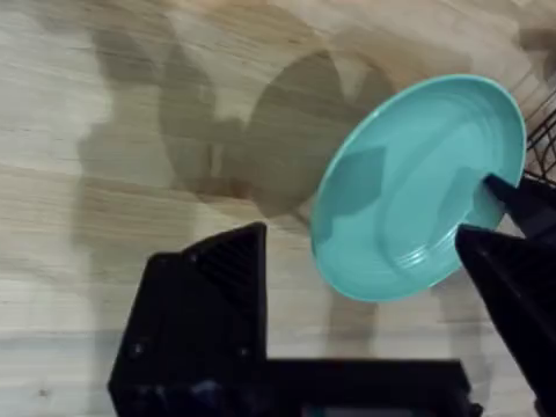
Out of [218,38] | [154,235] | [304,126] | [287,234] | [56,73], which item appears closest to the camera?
[56,73]

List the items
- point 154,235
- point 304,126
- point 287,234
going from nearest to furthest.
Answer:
point 154,235, point 304,126, point 287,234

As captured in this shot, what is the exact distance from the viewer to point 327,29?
15.07 inches

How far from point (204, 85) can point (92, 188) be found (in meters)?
0.12

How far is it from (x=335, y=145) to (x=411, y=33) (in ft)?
0.44

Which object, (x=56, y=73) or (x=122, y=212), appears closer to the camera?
(x=56, y=73)

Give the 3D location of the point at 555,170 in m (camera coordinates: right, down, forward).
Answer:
(0.383, -0.052, 0.594)

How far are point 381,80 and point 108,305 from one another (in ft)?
1.10

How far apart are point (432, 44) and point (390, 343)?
365mm

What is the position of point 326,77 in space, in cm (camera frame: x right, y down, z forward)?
(4.5, -12.3, 39.6)

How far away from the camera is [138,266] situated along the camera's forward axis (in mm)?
370

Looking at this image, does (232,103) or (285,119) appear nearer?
(232,103)

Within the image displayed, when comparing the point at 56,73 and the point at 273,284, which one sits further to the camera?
the point at 273,284

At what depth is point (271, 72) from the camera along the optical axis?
37.1 centimetres

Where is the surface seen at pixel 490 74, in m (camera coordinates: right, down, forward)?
(0.242, -0.152, 0.489)

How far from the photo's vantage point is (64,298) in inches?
13.74

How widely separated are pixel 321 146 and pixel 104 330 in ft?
0.87

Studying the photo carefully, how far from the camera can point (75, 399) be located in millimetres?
383

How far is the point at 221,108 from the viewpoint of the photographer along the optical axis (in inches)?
14.19

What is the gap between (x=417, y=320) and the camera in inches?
22.29

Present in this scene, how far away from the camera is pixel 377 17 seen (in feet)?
1.32

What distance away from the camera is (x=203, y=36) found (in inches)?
13.25

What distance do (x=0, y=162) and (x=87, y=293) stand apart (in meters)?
0.13
